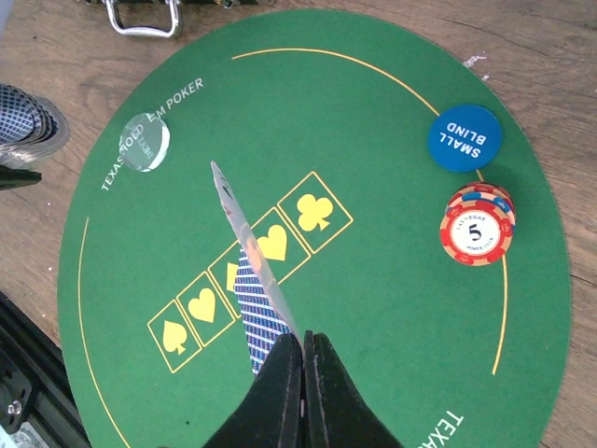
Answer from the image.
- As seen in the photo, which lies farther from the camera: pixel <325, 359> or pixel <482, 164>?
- pixel <482, 164>
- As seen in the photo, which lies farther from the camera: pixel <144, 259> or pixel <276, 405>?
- pixel <144, 259>
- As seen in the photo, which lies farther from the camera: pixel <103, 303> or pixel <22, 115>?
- pixel <103, 303>
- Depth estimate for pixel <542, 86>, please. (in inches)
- roughly 9.7 inches
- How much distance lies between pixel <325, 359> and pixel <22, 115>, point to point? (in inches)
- roughly 10.3 inches
